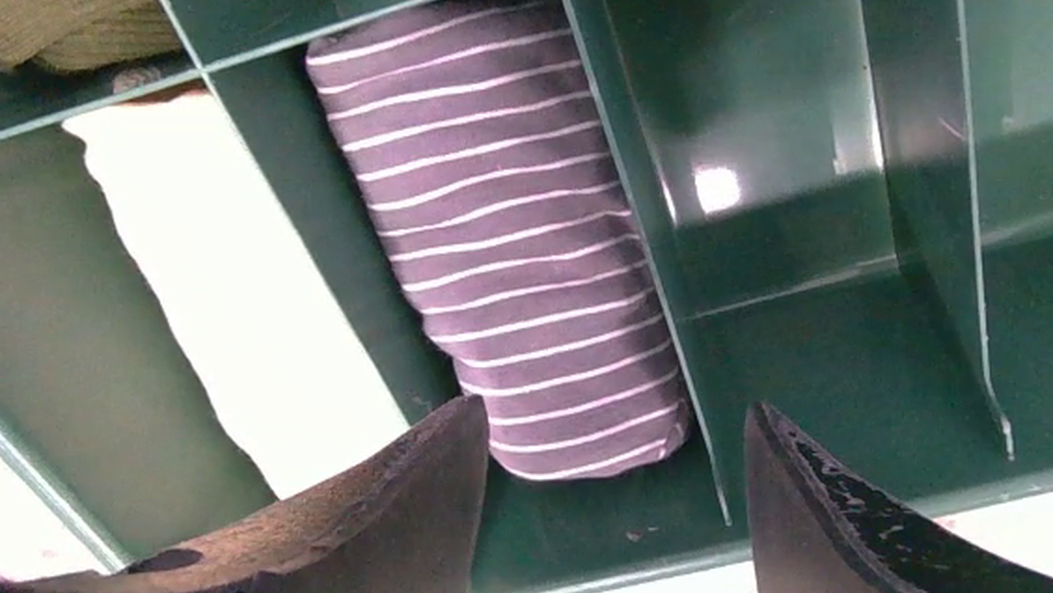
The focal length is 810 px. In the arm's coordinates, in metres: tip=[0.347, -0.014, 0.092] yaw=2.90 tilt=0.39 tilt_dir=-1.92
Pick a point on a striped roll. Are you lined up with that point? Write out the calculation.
Striped roll: pixel (450, 84)
Going straight down, the gripper lands at: (615, 355)
Error right in the picture ≈ -0.029 m
Error up in the picture ≈ 0.055 m
Picture right, in the arm's axes = (cos(yaw), sin(yaw)) = (cos(2.90), sin(2.90)) = (-0.971, 0.239)
Picture up, in the arm's axes = (-sin(yaw), cos(yaw)) = (-0.239, -0.971)
Move = error right × picture right + error up × picture up = -0.029 × (-0.971, 0.239) + 0.055 × (-0.239, -0.971) = (0.015, -0.060) m
Target = tip + move = (0.347, -0.014) + (0.015, -0.060) = (0.362, -0.074) m
Distance to move = √(0.015² + (-0.060)²) = 0.062 m
Lined up (within 0.02 m)? 0.062 ≥ 0.02, so no
